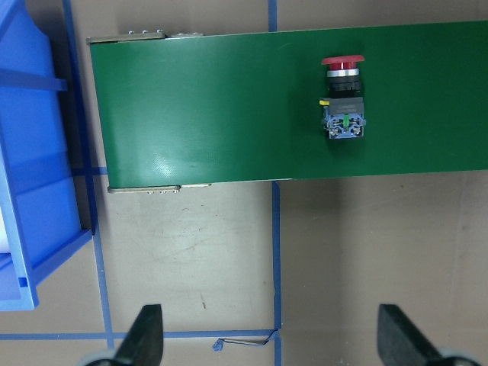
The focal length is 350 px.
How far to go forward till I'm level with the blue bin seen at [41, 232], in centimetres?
Roughly 21.3 cm.
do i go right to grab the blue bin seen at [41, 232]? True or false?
false
